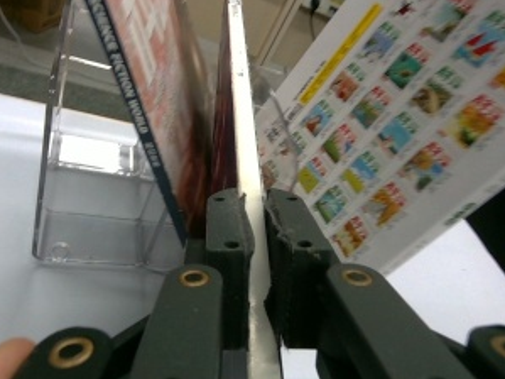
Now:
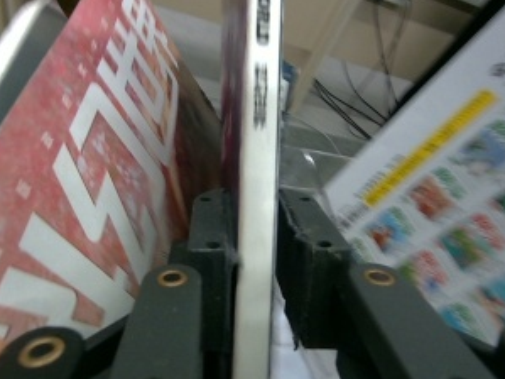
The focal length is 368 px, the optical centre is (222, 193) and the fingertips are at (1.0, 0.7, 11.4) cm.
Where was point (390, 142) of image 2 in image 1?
[318, 53]
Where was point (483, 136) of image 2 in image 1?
[376, 34]
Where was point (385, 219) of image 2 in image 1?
[316, 110]
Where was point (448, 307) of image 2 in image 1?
[359, 157]
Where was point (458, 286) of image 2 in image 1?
[364, 140]
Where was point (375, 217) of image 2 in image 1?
[309, 111]
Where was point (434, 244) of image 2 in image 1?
[349, 117]
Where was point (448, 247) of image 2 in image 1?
[357, 116]
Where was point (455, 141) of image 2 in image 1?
[359, 42]
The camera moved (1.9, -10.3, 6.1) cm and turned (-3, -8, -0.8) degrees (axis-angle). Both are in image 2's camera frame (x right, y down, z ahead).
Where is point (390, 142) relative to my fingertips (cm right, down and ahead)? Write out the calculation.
Same point in image 1: (318, 53)
Lens distortion: small
Corrected for the turn = (318, 53) rotated by (3, 8, 0.8) degrees = (381, 25)
Shift in y = 25 - 142 = -117 px
Pixels from centre = 25 - 193 = -168 px
Depth = (focal length * move down - pixels from centre * move ahead) / shift = (368 * (-10.3) - (-168) * 6.1) / (-117) = (-3790.4 - (-1024.8)) / (-117) = -2765.6 / (-117) = 23.6 cm
Right of the camera: about 11.0 cm
Down from the camera: about -3.3 cm
Offset = (right, down, depth) - fingertips = (11.0, -3.3, 23.6) - (1.0, 0.7, 11.4) = (10.0, -4.0, 12.2) cm
Between the fingers? no
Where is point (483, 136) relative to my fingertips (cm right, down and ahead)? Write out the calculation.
Same point in image 1: (376, 34)
Lens distortion: small
Corrected for the turn = (376, 34) rotated by (3, 8, 0.8) degrees = (448, 0)
Shift in y = 0 - 136 = -136 px
Pixels from centre = 0 - 193 = -193 px
Depth = (focal length * move down - pixels from centre * move ahead) / shift = (368 * (-10.3) - (-193) * 6.1) / (-136) = (-3790.4 - (-1177.3)) / (-136) = -2613.1 / (-136) = 19.2 cm
Right of the camera: about 13.8 cm
Down from the camera: about -3.0 cm
Offset = (right, down, depth) - fingertips = (13.8, -3.0, 19.2) - (1.0, 0.7, 11.4) = (12.8, -3.7, 7.8) cm
Between the fingers? no
